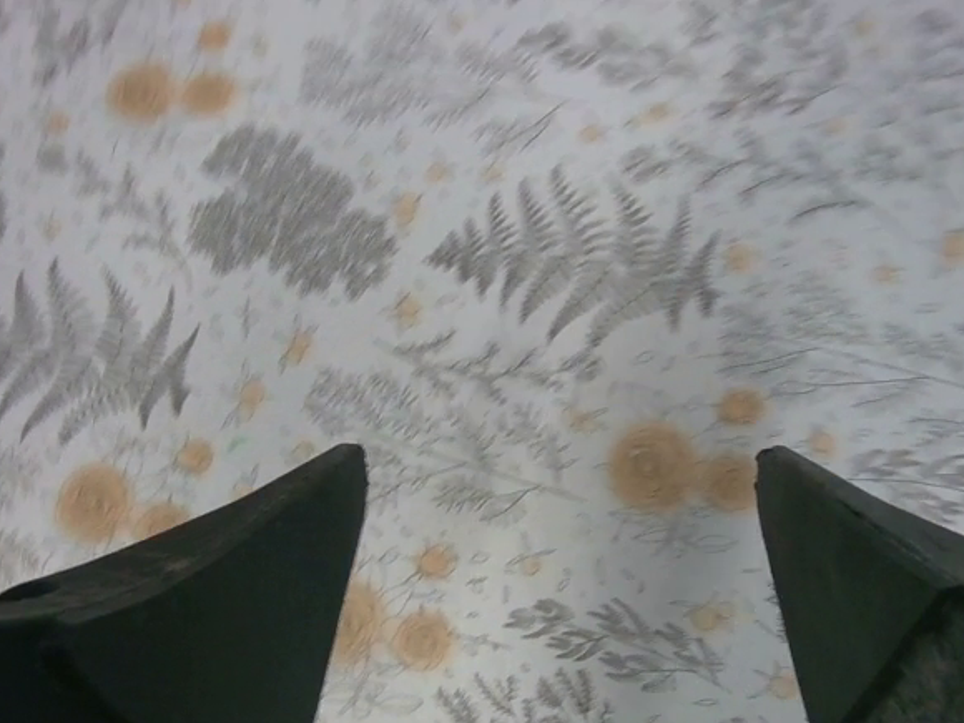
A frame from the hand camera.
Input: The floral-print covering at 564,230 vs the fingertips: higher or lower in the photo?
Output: higher
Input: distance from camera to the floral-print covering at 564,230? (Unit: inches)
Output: 16 inches
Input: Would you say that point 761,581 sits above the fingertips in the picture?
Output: no
